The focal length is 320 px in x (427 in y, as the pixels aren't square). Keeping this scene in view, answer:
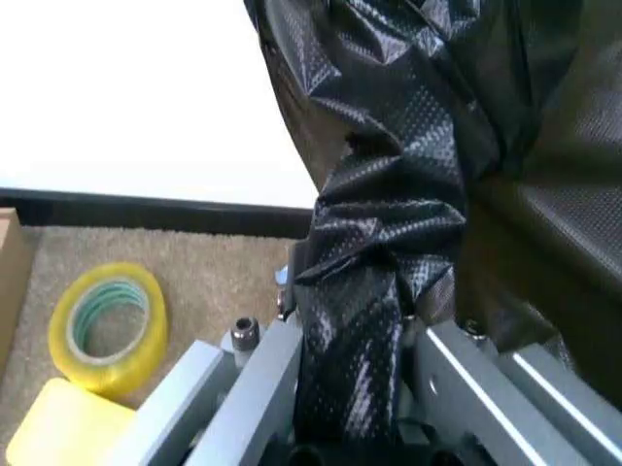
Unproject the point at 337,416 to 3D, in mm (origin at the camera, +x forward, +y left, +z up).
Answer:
(82, -8, -36)

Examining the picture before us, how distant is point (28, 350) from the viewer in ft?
1.236

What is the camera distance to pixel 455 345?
0.079 metres

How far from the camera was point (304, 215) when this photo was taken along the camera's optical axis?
0.500 meters

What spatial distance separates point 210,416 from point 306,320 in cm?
3.0

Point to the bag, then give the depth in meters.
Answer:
(418, 194), 0.094 meters

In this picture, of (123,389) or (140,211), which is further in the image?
(140,211)

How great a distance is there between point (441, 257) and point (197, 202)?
0.439 metres

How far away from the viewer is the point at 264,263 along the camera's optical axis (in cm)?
48.8

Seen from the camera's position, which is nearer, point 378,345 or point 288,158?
point 378,345

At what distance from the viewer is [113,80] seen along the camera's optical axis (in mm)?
393

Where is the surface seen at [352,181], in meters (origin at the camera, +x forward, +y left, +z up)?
(0.094, -0.013, 0.012)

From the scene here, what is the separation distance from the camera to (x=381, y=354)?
0.082m

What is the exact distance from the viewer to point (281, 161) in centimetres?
49.4

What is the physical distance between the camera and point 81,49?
0.367 m

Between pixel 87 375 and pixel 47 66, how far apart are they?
0.279 meters

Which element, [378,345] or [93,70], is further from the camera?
[93,70]

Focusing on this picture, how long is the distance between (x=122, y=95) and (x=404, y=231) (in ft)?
1.439
